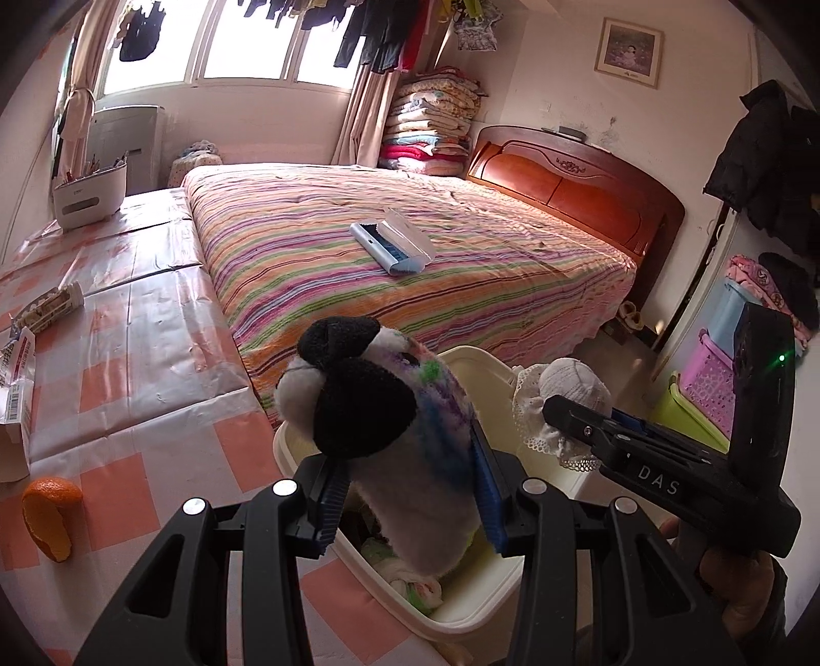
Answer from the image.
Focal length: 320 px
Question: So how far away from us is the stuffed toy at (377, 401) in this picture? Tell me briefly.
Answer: Seen from the camera, the stuffed toy at (377, 401) lies at a depth of 3.4 in.

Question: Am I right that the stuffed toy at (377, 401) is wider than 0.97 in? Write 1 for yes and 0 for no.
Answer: 1

